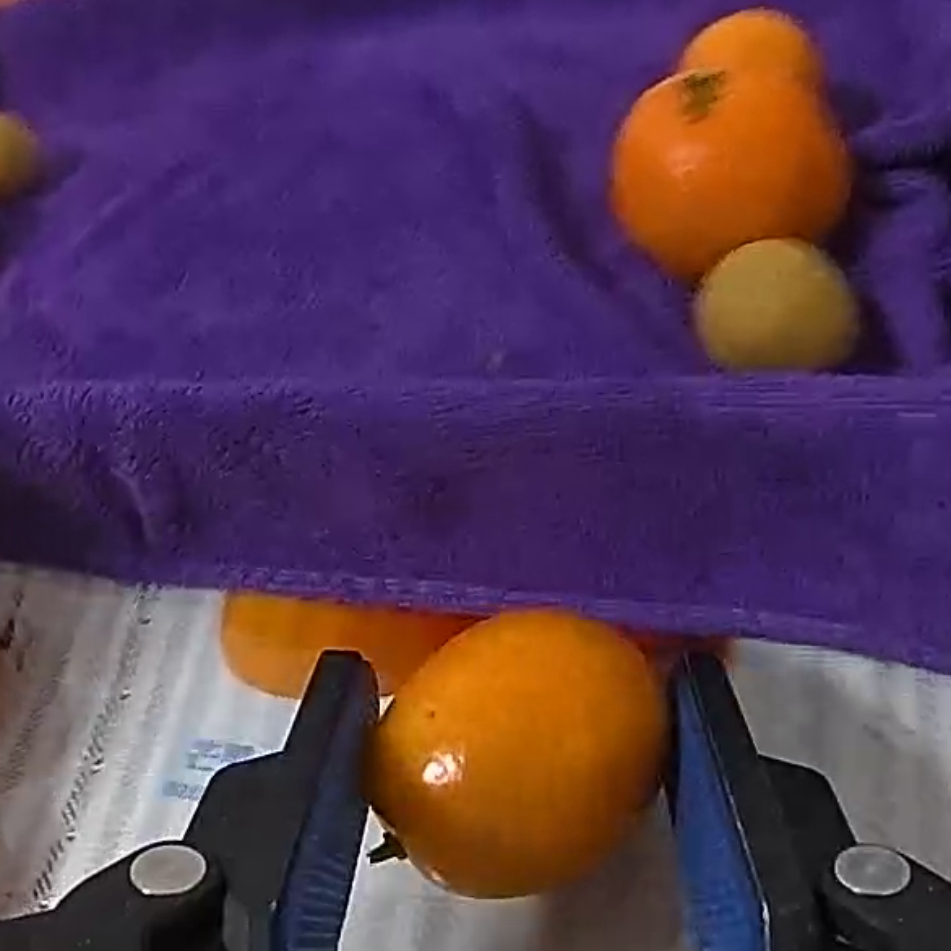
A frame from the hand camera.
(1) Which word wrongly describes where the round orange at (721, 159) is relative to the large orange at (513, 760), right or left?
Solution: left
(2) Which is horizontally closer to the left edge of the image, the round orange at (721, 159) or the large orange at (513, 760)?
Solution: the large orange
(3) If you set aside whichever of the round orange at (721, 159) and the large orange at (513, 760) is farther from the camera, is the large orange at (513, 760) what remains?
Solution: yes
